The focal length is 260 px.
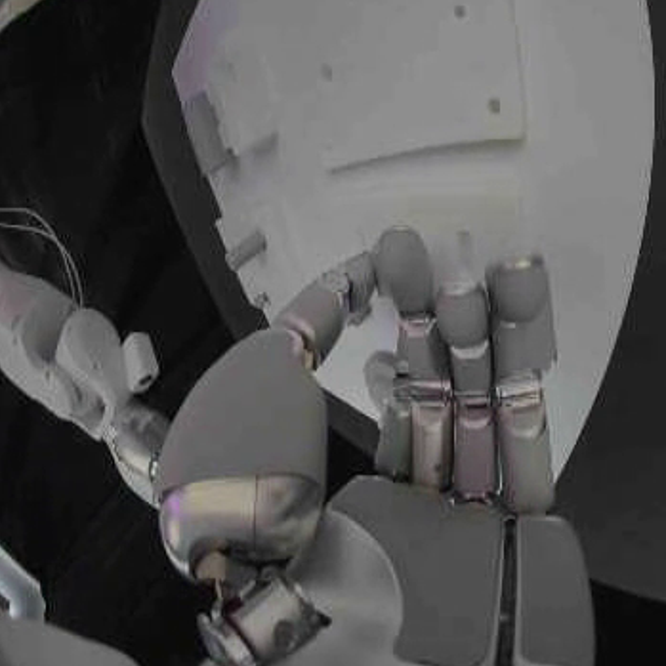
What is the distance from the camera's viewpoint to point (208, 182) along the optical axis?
0.298m

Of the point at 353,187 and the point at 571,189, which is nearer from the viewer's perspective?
the point at 571,189

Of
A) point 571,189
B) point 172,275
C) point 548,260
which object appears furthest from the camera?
point 172,275

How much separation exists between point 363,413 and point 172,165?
1.518 ft

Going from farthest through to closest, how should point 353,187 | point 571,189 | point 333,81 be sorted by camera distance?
point 353,187 → point 333,81 → point 571,189

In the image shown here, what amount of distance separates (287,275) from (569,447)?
24.7cm

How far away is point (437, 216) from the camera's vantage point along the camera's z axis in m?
0.107

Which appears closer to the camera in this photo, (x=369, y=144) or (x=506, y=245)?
(x=506, y=245)

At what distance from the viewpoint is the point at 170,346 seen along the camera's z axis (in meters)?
1.145

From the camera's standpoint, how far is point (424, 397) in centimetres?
9.7

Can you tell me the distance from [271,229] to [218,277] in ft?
1.162

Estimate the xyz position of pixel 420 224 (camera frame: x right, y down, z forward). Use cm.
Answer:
(4.1, -4.2, 11.5)

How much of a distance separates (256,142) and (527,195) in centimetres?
16.4

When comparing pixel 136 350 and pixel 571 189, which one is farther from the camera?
pixel 136 350

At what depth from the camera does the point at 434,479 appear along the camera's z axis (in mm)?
90

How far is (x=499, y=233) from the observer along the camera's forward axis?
0.090m

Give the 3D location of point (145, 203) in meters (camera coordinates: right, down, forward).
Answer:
(-0.716, -0.381, 0.799)

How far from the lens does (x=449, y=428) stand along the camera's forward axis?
9.1 cm

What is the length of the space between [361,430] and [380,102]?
357 mm

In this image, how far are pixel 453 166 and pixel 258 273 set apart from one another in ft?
0.726

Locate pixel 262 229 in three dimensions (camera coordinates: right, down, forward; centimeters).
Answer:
(-6.4, -7.3, 22.1)

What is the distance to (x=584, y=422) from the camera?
0.348ft

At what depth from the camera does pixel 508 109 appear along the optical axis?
0.209ft
